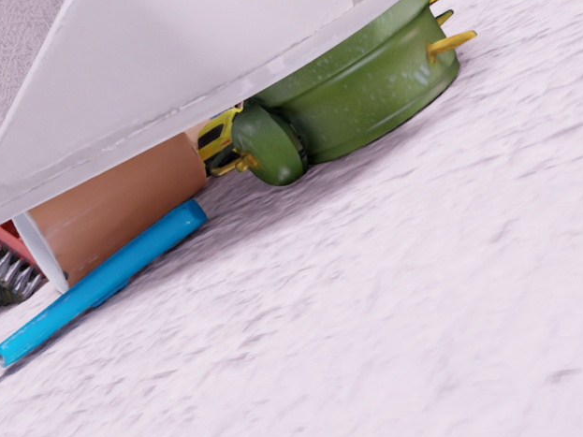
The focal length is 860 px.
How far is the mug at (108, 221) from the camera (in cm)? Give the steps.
Edge pixels: (32, 256), (205, 171)
Real size ≈ 13.1 cm
Size in pixels = √((205 - 32)² + (256 - 171)²) = 193 px
Distance = focal length × real size / size in pixels = 860 × 13.1 / 193 = 58.4 cm
